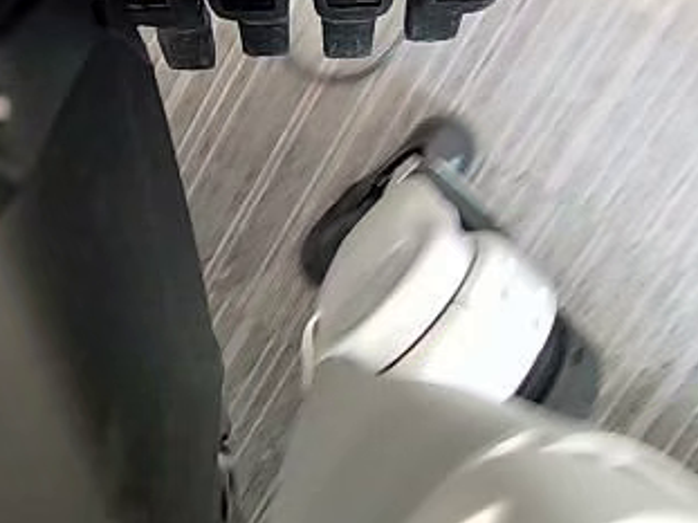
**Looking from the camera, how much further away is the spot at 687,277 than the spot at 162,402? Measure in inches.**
about 20.2 in

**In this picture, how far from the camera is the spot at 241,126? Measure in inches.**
about 22.8 in

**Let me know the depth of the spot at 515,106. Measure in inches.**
about 21.9 in

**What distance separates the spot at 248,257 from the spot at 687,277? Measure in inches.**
about 14.4 in

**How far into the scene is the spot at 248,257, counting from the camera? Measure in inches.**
about 23.9 in

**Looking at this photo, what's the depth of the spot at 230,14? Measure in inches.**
about 4.6 in

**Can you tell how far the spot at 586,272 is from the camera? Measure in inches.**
about 22.9 in

